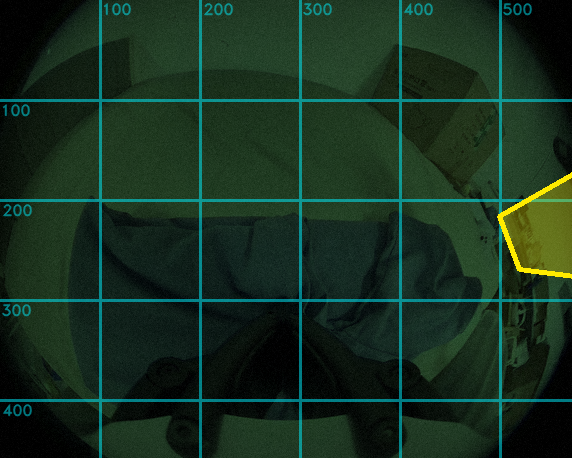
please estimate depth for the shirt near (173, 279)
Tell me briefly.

That's 4 in.

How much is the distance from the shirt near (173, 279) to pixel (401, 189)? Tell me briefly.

They're about 14 in apart.

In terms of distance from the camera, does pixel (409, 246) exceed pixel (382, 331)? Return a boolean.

true

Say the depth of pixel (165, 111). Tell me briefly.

9 in.

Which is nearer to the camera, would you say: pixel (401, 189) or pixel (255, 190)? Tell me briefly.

Should be pixel (255, 190).

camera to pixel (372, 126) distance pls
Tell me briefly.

That's 17 in.

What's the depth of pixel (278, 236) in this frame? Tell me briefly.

It's 5 in away.

